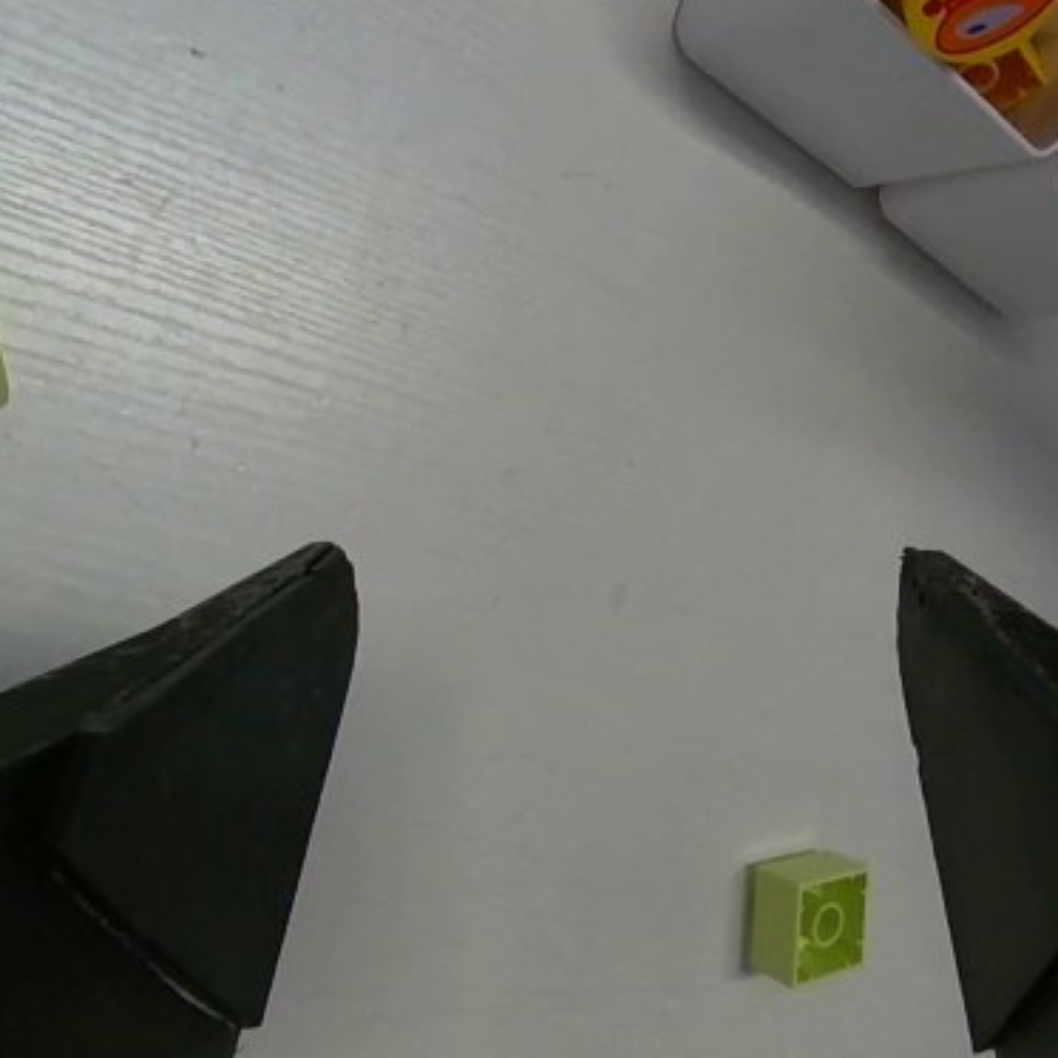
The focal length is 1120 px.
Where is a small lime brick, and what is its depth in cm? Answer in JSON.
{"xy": [812, 914], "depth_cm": 33.6}
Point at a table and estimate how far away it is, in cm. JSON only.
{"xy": [344, 38], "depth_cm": 26.3}
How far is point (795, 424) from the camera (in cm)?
35.7
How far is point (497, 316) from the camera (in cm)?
29.0
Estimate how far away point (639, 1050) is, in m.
0.324
